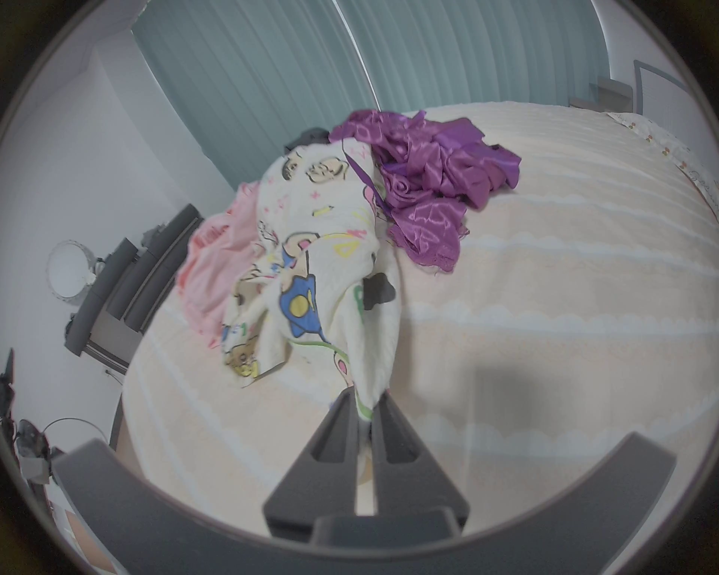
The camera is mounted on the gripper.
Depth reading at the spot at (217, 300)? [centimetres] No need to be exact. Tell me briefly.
Somewhere near 17 centimeters.

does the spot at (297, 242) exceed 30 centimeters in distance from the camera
no

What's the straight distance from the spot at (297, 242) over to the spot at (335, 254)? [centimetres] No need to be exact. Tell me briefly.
About 4 centimeters.

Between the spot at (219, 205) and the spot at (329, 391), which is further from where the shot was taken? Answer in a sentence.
The spot at (219, 205) is deeper.

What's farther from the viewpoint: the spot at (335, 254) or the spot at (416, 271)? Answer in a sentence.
The spot at (416, 271) is deeper.

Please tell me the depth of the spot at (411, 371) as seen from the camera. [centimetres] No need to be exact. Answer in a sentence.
It's roughly 11 centimeters from the lens.

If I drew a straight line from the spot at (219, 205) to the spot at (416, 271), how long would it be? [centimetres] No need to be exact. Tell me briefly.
224 centimeters

